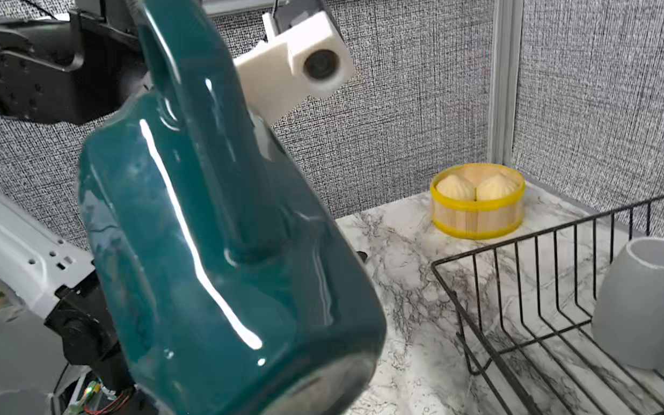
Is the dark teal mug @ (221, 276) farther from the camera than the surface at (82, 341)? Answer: No
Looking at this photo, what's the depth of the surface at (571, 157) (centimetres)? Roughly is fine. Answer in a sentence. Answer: The depth of the surface at (571, 157) is 66 centimetres.
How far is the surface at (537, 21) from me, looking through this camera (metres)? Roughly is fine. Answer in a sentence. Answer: The estimated depth of the surface at (537, 21) from the camera is 0.69 metres.
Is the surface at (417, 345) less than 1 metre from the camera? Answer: Yes
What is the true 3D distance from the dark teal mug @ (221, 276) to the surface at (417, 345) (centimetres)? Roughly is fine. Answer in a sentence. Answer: The Euclidean distance from the dark teal mug @ (221, 276) to the surface at (417, 345) measures 41 centimetres.
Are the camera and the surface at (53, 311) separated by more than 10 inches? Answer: Yes
